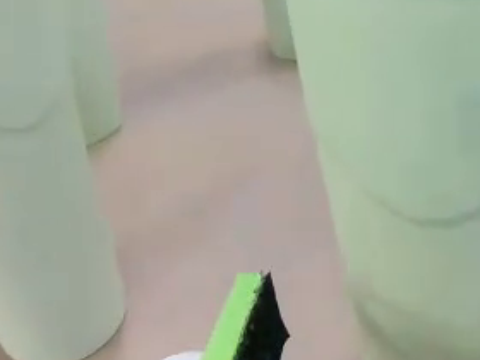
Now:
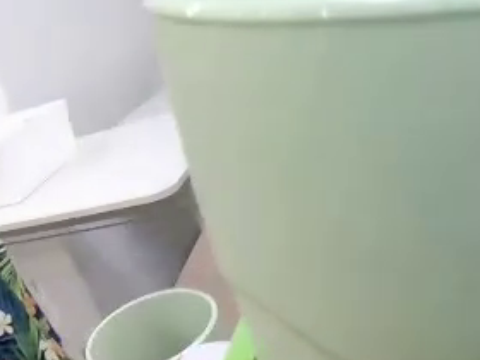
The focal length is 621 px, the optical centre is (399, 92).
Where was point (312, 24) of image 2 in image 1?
moved
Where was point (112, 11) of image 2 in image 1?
out of view
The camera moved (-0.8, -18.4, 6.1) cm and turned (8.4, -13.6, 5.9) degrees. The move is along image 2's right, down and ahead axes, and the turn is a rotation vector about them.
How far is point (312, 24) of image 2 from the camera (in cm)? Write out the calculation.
Same point in image 1: it moved, so can't triangulate
Depth ≈ 5.8 cm
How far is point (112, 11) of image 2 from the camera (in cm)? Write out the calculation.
Same point in image 1: out of view, so can't triangulate
Depth ≈ 266.1 cm
